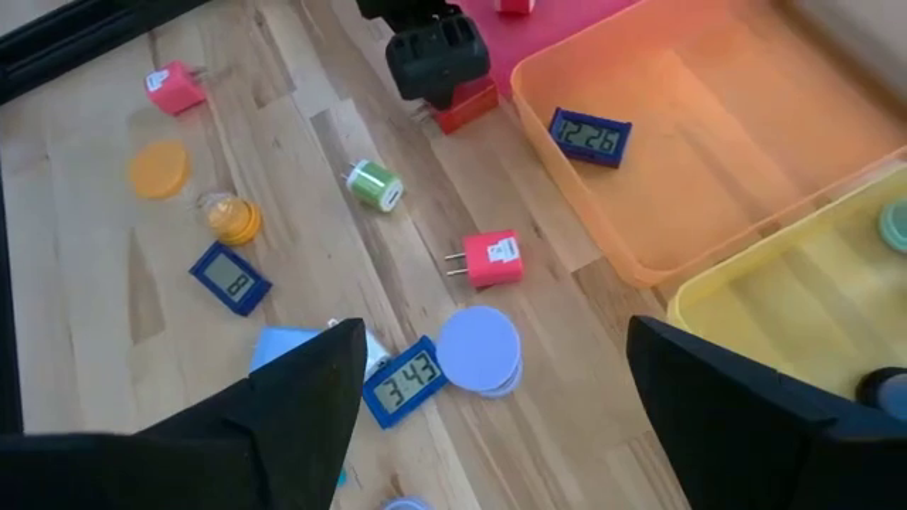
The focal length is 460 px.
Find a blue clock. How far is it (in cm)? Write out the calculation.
Pixel: (588, 138)
Edge pixels: (583, 160), (592, 116)
Span in the image = sqrt((592 - 583)**2 + (160 - 116)**2) = 45 px
True span ~ 3.6 cm
Depth = focal length * true span / span in the image = 460 * 3.6 / 45 = 36.8 cm
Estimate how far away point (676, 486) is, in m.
0.288
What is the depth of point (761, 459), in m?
0.067
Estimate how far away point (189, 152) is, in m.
0.444
